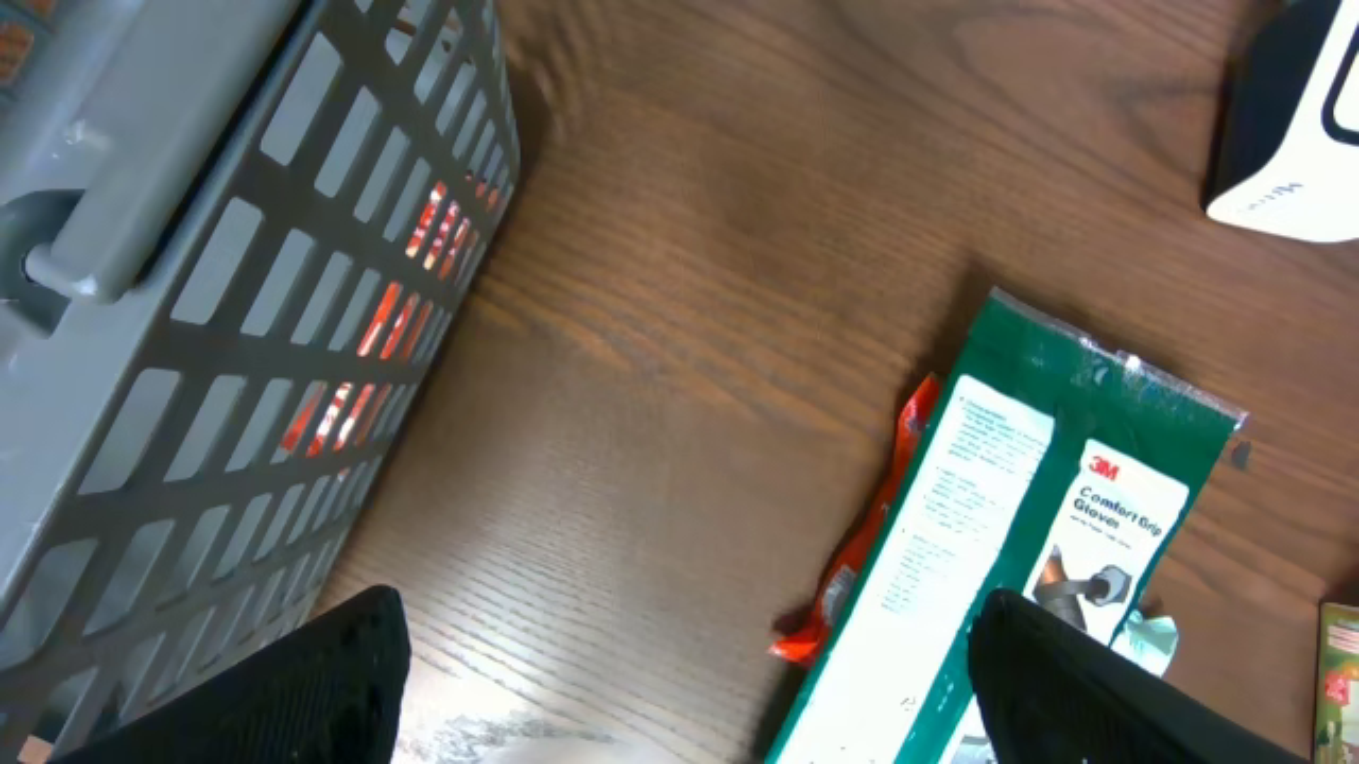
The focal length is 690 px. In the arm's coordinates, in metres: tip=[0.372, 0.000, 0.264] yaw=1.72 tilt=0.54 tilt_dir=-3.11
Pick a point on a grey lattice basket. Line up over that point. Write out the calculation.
Grey lattice basket: pixel (234, 319)
Where the gripper would land: (645, 488)
Gap right in the image ~ -0.093 m
Gap up in the image ~ 0.050 m
Image right, in the arm's axes = (cos(yaw), sin(yaw)) = (cos(1.72), sin(1.72)) = (-0.149, 0.989)
Image up, in the arm's axes = (-sin(yaw), cos(yaw)) = (-0.989, -0.149)
Move = gap right * image right + gap up * image up = -0.093 * (-0.149, 0.989) + 0.050 * (-0.989, -0.149) = (-0.036, -0.099) m
Target = tip + move = (0.372, 0.000) + (-0.036, -0.099) = (0.336, -0.099) m
Length of the move = sqrt((-0.036)**2 + (-0.099)**2) = 0.105 m
Lined up already (within 0.02 m)? 0.105 >= 0.02, so no
